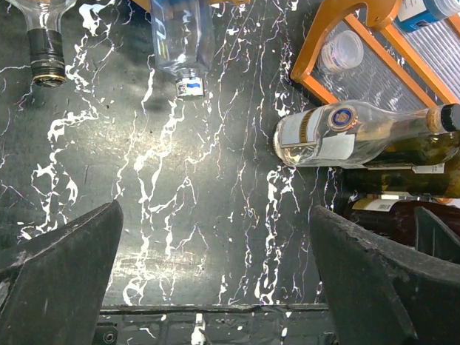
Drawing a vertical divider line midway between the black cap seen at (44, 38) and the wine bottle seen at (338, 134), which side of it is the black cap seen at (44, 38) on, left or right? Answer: left
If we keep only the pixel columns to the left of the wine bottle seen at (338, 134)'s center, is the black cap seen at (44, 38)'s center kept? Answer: yes
